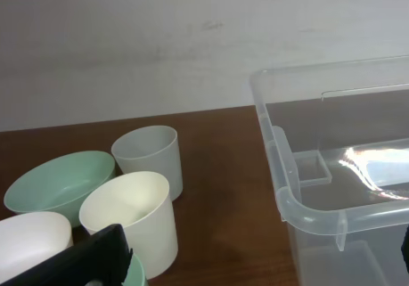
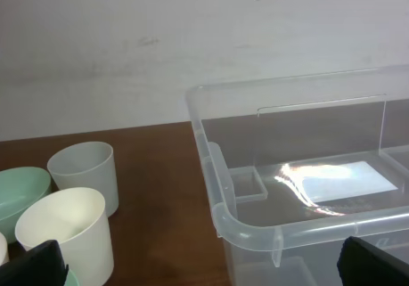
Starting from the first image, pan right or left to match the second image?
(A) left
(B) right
(B) right

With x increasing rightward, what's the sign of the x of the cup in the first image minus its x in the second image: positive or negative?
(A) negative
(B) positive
(B) positive

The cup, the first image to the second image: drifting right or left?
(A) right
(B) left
(B) left

